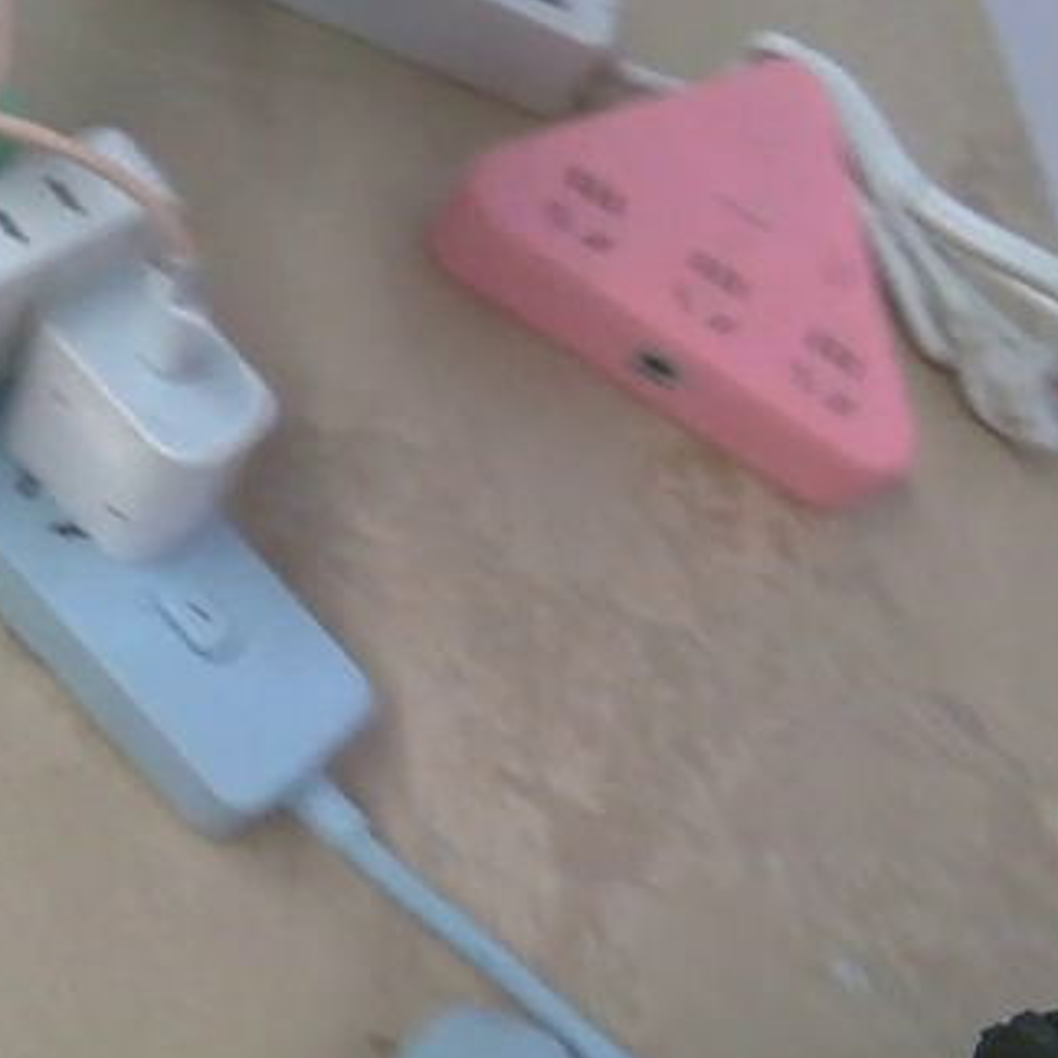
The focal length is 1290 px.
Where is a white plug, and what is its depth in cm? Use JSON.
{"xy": [142, 414], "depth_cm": 22.5}
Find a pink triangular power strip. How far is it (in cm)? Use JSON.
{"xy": [673, 234], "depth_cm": 35.8}
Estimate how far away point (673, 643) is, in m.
0.346
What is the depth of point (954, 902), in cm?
35.0
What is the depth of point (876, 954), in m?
0.332
